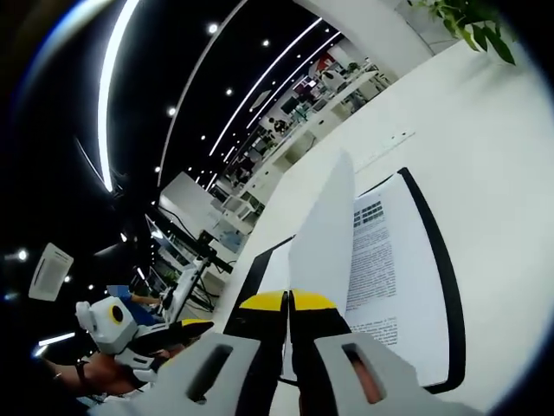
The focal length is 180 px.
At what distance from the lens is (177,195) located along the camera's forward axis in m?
4.190

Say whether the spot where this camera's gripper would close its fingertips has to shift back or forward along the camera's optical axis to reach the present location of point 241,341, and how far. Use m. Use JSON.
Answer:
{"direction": "back", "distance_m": 0.072}

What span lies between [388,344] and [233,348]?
146 millimetres

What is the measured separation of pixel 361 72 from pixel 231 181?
4.862m

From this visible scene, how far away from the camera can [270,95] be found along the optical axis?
18.123ft

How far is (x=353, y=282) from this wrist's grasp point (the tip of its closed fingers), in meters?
0.117

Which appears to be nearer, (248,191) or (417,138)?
(417,138)

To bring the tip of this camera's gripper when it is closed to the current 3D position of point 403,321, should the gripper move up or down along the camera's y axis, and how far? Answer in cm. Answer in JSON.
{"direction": "down", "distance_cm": 3.7}

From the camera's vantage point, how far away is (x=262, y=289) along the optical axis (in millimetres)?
389

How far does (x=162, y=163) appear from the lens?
10.974 ft

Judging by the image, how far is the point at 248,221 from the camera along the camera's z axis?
11.571 feet

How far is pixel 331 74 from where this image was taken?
3319 millimetres

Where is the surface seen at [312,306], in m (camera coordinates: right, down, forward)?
(0.015, 0.049, 0.087)

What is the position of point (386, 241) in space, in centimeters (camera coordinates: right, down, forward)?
(12.9, 3.7, 20.3)

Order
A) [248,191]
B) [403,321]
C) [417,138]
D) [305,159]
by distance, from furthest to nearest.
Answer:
[248,191] → [305,159] → [417,138] → [403,321]

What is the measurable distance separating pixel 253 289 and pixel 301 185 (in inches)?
16.98

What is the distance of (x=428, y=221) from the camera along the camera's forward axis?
6.66 inches

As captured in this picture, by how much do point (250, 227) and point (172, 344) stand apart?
3446 mm

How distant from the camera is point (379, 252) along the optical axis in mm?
201

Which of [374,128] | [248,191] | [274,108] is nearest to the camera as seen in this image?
[374,128]

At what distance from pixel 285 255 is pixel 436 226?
321 millimetres

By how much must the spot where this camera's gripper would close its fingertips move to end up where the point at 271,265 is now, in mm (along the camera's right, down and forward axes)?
(-34, 70, 314)

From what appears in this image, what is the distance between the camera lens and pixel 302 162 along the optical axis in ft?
3.215

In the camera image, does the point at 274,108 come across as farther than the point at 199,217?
Yes

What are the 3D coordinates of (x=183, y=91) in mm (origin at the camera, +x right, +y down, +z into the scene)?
(-1553, -1880, 2081)

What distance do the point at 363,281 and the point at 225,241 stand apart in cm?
389.9

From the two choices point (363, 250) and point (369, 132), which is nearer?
point (363, 250)
